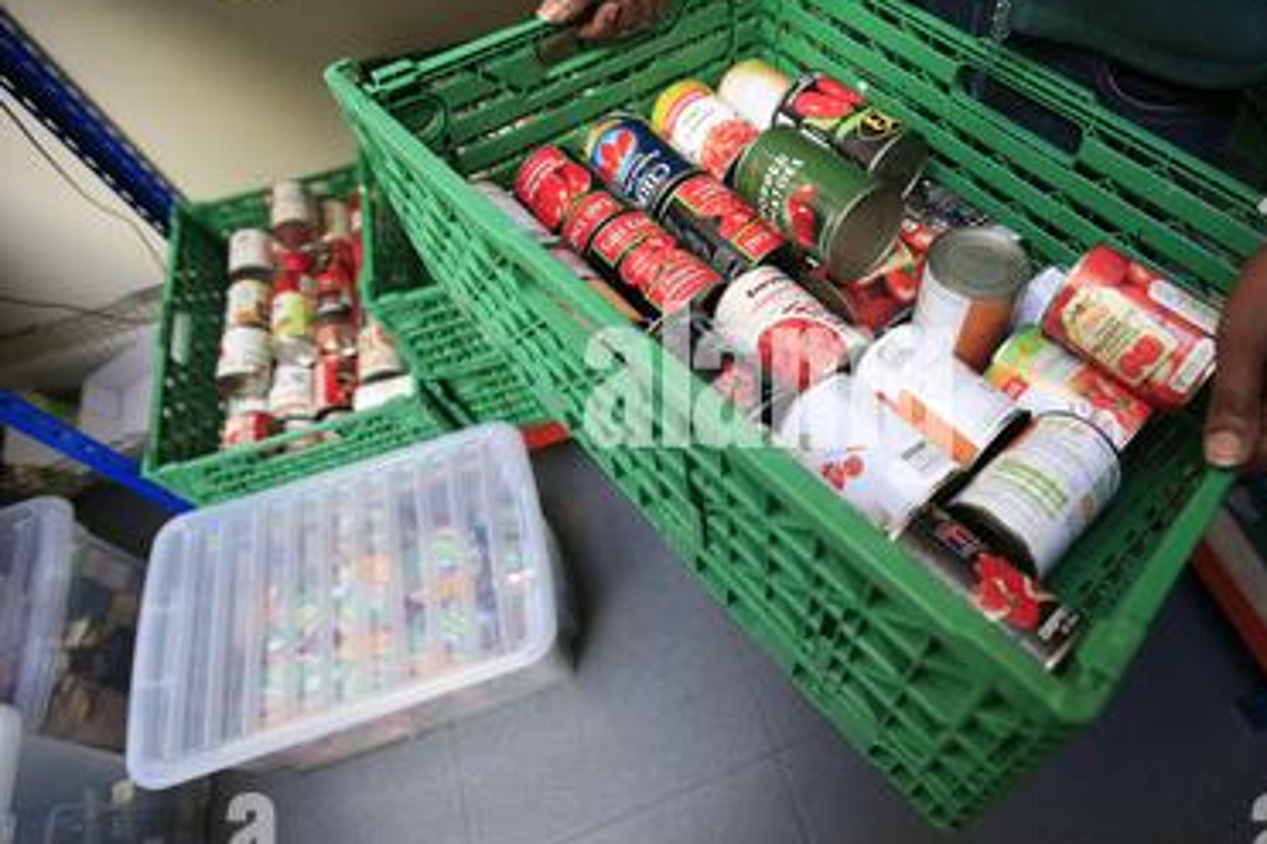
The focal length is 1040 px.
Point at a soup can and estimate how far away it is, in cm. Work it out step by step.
Pixel: (865, 452)
Edge pixels: (797, 401), (934, 500)
Size in pixels = sqrt((934 - 797)^2 + (500 - 401)^2) = 169 px
True size: about 9.9 cm
Depth = focal length * true size / size in pixels = 1040 * 9.9 / 169 = 60.9 cm
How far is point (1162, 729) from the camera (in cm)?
100.4
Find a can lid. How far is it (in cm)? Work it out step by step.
Pixel: (981, 264)
Edge pixels: (934, 251), (1029, 275)
Size in pixels = sqrt((1029 - 934)^2 + (275 - 251)^2) = 98 px
True size: about 6.3 cm
Depth = focal length * true size / size in pixels = 1040 * 6.3 / 98 = 66.9 cm
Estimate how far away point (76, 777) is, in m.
0.866
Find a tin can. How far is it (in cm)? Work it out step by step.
Pixel: (1128, 326)
Edge pixels: (1039, 278), (1214, 370)
Size in pixels = sqrt((1214 - 1039)^2 + (370 - 278)^2) = 198 px
True size: about 12.2 cm
Depth = focal length * true size / size in pixels = 1040 * 12.2 / 198 = 64.1 cm
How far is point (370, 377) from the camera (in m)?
0.999
